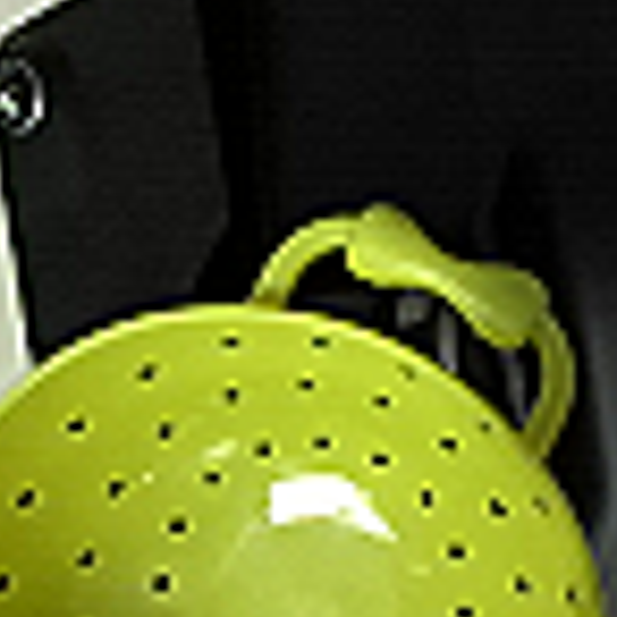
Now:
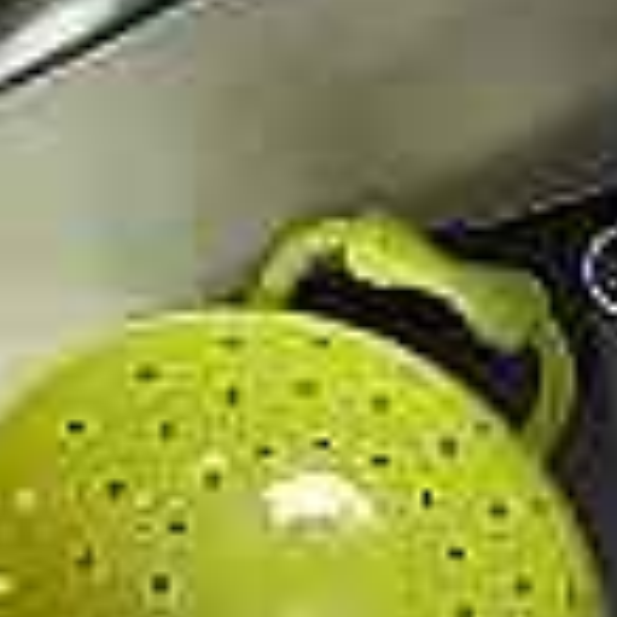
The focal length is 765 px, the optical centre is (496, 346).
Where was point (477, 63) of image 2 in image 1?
out of view
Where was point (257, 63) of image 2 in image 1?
out of view
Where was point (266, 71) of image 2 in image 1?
out of view
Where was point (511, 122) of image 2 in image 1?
out of view
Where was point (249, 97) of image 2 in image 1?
out of view
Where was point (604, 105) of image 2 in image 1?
out of view
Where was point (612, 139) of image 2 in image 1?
out of view
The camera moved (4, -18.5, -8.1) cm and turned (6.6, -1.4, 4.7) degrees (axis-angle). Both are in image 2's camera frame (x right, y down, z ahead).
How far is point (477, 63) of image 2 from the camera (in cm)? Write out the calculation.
Match in image 1: out of view, so can't triangulate
Estimated depth ≈ 76.8 cm
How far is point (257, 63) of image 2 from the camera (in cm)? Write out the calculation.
Match in image 1: out of view, so can't triangulate
Estimated depth ≈ 86.5 cm
